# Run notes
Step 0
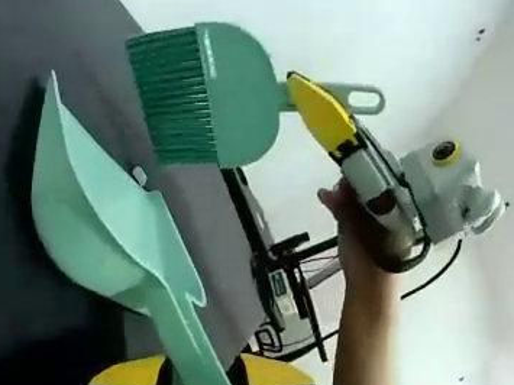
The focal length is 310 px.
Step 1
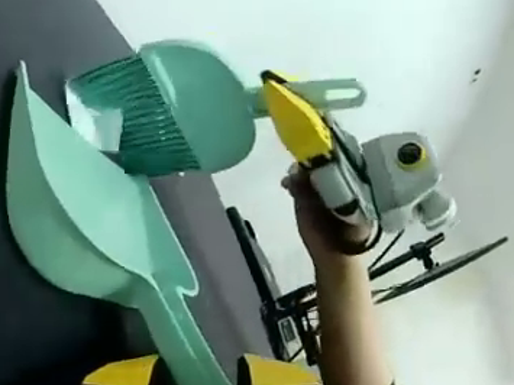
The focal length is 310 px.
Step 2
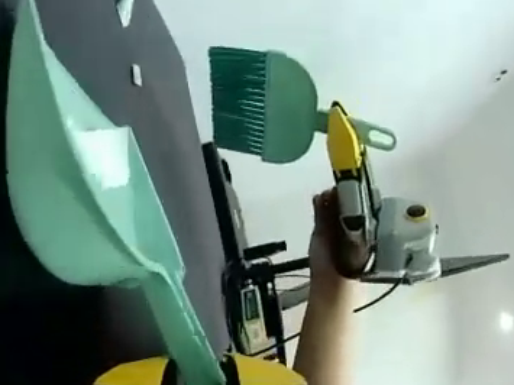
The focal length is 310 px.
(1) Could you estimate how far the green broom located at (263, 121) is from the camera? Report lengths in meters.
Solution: ~0.298m
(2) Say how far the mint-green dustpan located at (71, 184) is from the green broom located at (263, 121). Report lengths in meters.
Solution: ~0.246m
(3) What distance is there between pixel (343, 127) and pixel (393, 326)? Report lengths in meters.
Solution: ~2.402m
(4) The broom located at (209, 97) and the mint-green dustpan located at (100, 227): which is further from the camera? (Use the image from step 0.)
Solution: the broom
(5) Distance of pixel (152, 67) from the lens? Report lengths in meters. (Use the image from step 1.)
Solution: ~0.171m
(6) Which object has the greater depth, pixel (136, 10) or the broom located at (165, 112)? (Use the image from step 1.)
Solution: pixel (136, 10)
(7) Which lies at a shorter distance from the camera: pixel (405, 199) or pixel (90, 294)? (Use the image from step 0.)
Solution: pixel (90, 294)
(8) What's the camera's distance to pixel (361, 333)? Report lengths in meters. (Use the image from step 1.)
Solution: ~0.298m
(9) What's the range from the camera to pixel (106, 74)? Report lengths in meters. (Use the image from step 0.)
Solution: ~0.273m
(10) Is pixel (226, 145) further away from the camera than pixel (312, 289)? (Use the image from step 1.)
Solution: no
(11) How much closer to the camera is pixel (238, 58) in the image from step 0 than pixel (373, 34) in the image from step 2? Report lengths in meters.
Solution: 0.613m
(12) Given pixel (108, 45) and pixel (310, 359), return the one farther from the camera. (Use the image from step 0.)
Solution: pixel (310, 359)
